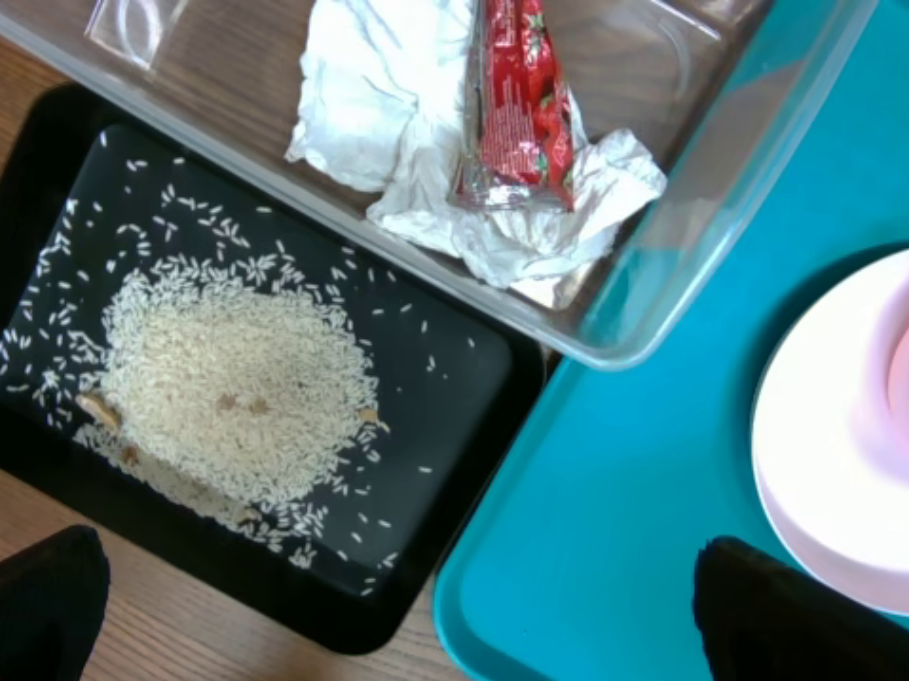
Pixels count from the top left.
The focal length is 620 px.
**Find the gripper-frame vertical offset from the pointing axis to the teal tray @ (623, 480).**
down by 13.6 centimetres

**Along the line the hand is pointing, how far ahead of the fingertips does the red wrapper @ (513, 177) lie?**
19.3 centimetres

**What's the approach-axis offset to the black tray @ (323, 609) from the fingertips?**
16.3 centimetres

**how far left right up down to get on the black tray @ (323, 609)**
left by 4.4 centimetres and down by 20.2 centimetres

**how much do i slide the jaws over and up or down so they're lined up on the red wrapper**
right by 4.6 centimetres and up by 2.1 centimetres

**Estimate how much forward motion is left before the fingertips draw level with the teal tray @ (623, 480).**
18.9 centimetres

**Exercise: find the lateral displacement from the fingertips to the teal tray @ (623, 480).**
right by 11.5 centimetres

